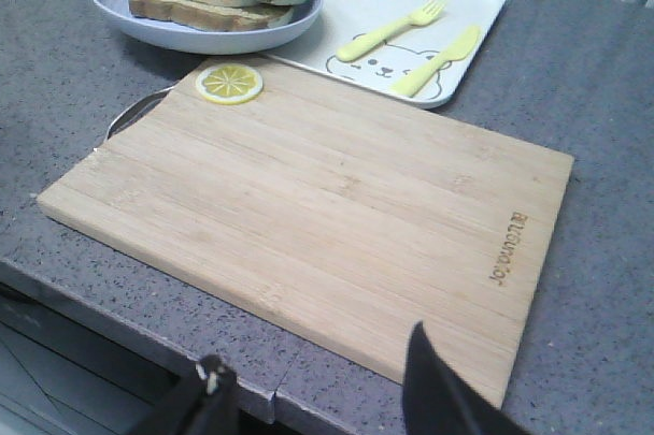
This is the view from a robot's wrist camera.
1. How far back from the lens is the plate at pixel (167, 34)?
45.8 centimeters
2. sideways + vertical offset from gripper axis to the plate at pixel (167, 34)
12.6 centimeters left / 8.0 centimeters up
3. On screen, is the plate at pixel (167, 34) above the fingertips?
yes
